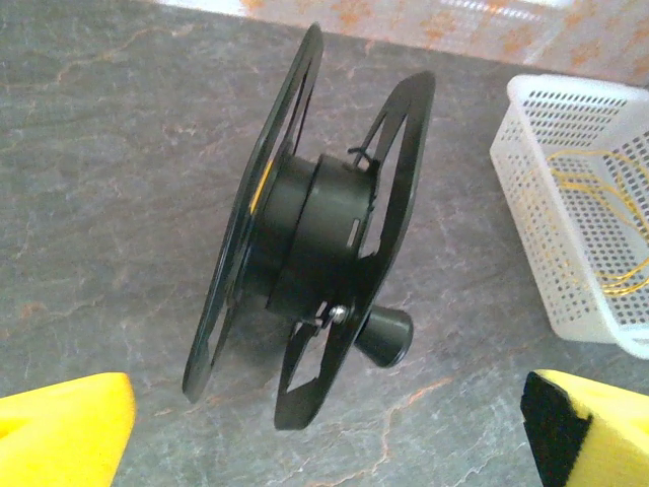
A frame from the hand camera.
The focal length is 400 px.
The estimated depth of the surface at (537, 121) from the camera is 0.548 meters.
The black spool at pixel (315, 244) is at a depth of 0.235 meters.
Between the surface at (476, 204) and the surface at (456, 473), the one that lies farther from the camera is the surface at (476, 204).
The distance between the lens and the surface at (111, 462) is 0.086 meters.
